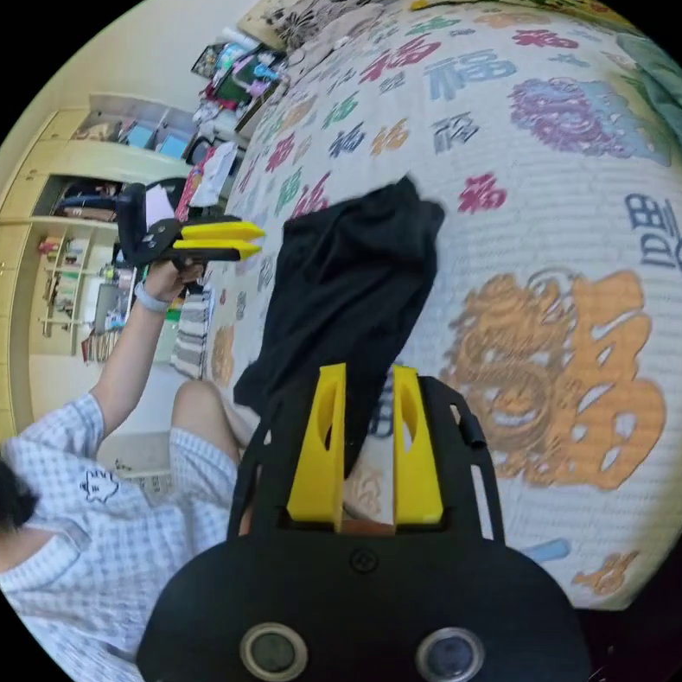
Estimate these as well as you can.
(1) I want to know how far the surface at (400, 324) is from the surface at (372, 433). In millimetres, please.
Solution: 107mm
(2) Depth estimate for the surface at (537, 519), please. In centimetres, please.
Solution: 10.2cm
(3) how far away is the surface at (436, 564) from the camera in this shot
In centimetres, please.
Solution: 3.5cm
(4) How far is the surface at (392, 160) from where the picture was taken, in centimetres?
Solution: 24.6cm
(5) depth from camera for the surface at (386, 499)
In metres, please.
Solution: 0.192m
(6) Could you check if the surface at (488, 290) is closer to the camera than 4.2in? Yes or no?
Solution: No
